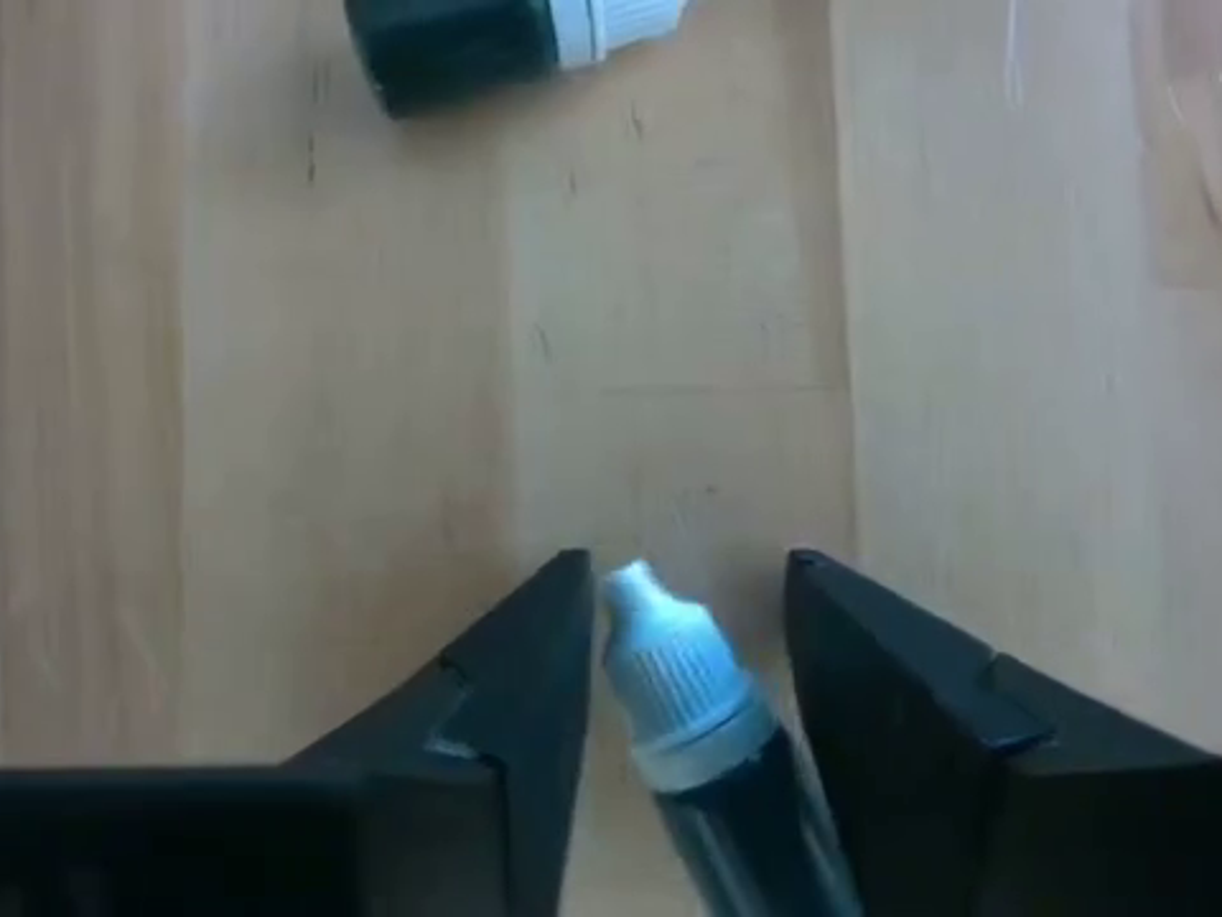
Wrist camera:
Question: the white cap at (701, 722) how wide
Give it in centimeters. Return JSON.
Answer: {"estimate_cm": 1.4}

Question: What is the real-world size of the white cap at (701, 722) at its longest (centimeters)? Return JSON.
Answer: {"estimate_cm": 2.7}

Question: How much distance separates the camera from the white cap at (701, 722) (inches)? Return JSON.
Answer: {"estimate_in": 3.5}

